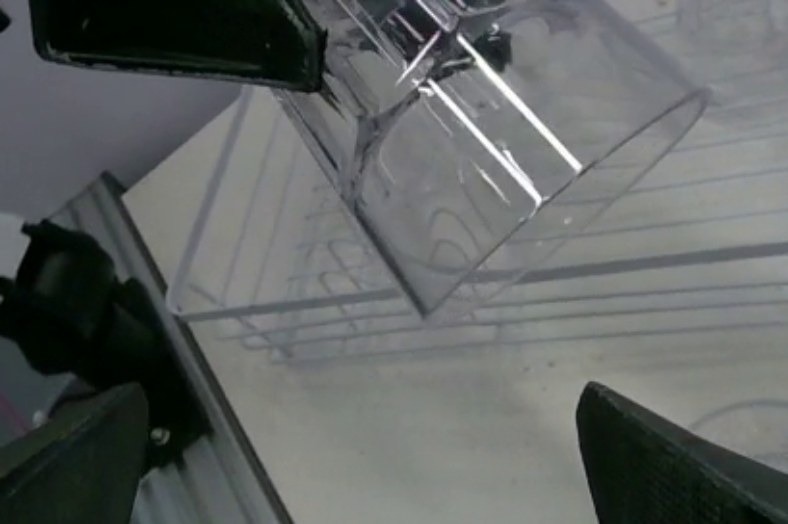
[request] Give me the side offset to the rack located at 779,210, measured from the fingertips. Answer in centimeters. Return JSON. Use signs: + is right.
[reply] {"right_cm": 24.8}
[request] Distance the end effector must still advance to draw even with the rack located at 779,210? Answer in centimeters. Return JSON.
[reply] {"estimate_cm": 23.7}
